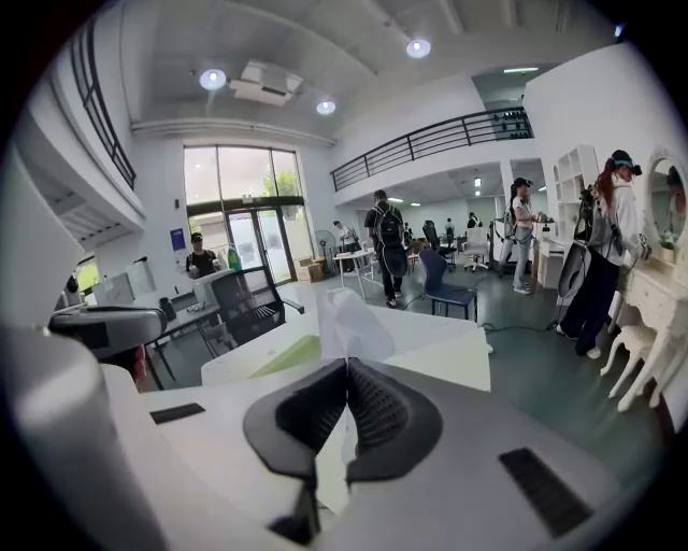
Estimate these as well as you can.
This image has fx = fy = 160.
(1) What's the range from the camera to the spot at pixel (267, 307)?
A) 1.33 m
B) 5.26 m
C) 2.64 m
D) 10.47 m
Solution: A
(2) Find the distance between the spot at pixel (457, 295) and the camera.
A) 0.89 m
B) 2.29 m
C) 1.43 m
D) 0.55 m
Solution: C
(3) How far does the camera sit from the spot at pixel (367, 183)?
A) 1.21 m
B) 0.59 m
C) 5.13 m
D) 2.49 m
Solution: C
(4) Can you tell how far the spot at pixel (231, 236) is from the camera?
A) 3.97 m
B) 2.26 m
Solution: A
(5) Is the spot at pixel (405, 286) nearer to the camera than the spot at pixel (338, 141), or the other way round?
A) the spot at pixel (338, 141)
B) the spot at pixel (405, 286)
Solution: B
(6) How far from the camera would you say the spot at pixel (254, 264) is?
A) 9.25 m
B) 4.51 m
Solution: B
